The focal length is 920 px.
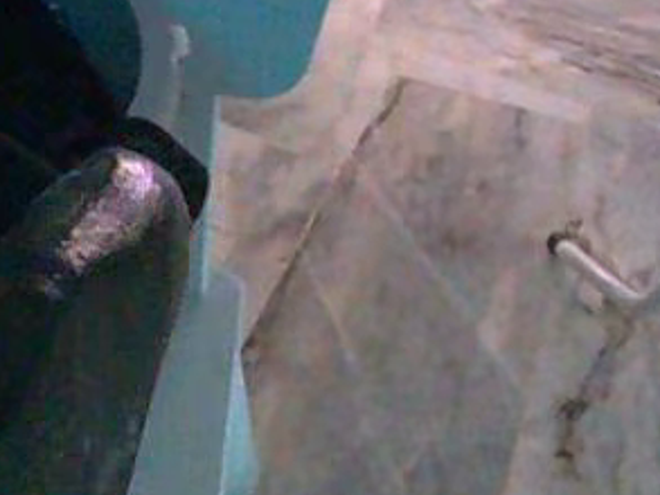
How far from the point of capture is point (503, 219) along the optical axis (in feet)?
3.833

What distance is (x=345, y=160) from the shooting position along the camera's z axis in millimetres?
1204

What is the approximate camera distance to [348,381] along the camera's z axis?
38.58 inches

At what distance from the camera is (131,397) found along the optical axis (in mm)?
87

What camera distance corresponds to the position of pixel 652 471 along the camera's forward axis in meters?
0.950

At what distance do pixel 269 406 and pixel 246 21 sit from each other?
0.515m

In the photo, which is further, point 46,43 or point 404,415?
point 404,415

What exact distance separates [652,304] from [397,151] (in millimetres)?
446

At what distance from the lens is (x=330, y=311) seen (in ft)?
3.398

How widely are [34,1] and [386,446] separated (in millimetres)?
651

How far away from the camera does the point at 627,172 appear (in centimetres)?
126.5

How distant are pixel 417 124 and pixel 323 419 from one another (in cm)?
49.6

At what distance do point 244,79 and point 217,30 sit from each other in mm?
36

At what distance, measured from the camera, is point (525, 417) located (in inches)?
38.46

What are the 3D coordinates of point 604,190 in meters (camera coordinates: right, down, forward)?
(0.386, -0.079, 1.233)

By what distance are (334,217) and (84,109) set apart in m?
0.809

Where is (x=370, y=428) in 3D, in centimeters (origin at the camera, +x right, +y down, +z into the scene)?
(4.4, 18.6, 94.6)

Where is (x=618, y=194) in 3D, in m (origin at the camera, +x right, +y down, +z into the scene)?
(0.404, -0.072, 1.229)

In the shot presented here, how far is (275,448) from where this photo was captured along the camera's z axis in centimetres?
92.1
